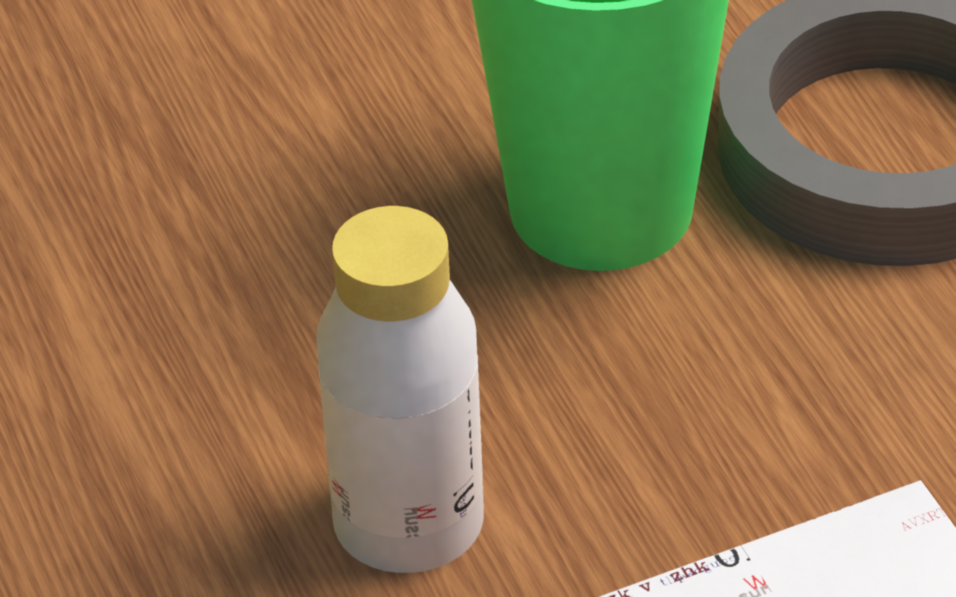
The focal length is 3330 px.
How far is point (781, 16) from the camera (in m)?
1.052
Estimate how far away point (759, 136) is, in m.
1.013
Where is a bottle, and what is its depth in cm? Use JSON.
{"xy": [399, 395], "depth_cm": 87.4}
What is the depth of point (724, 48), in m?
1.079
